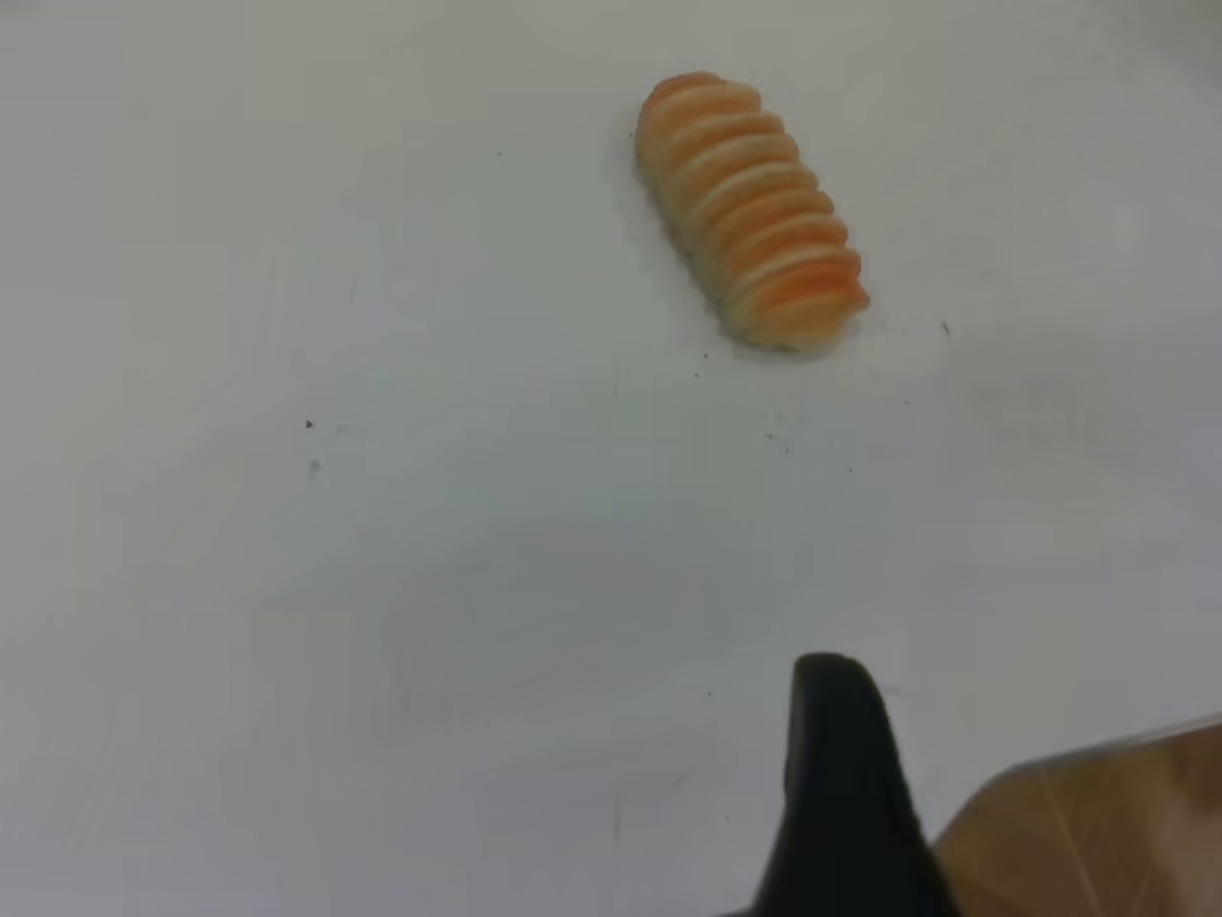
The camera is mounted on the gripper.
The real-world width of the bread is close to 6.3 centimetres.
